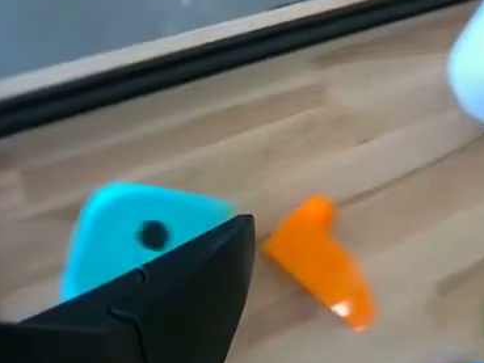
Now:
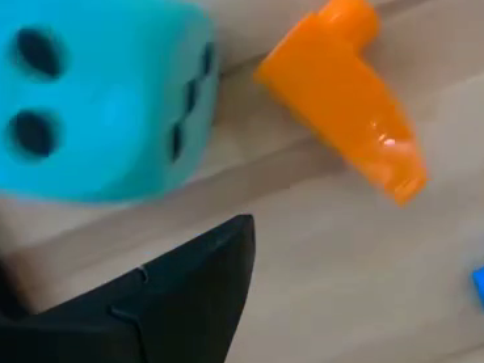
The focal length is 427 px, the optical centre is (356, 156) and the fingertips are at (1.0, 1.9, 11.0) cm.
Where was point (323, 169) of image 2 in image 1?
[305, 315]
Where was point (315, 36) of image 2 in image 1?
[299, 221]
